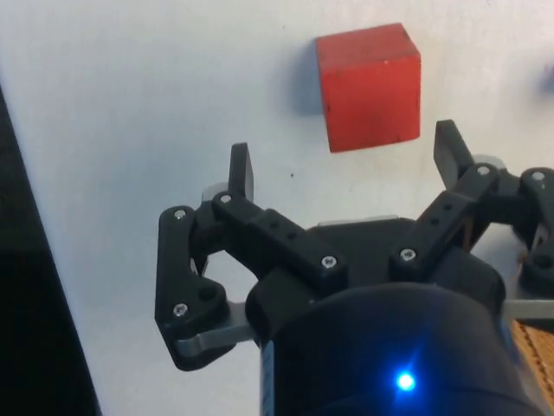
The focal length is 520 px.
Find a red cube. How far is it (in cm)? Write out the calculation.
Pixel: (368, 86)
Endpoints: (364, 29), (381, 146)
Size in pixels = √((381 - 364)² + (146 - 29)²) = 118 px
Physical size ≈ 6.6 cm
Distance = focal length × physical size / size in pixels = 520 × 6.6 / 118 = 29.1 cm
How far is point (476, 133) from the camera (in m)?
0.343
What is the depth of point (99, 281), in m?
0.423
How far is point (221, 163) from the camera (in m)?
0.356
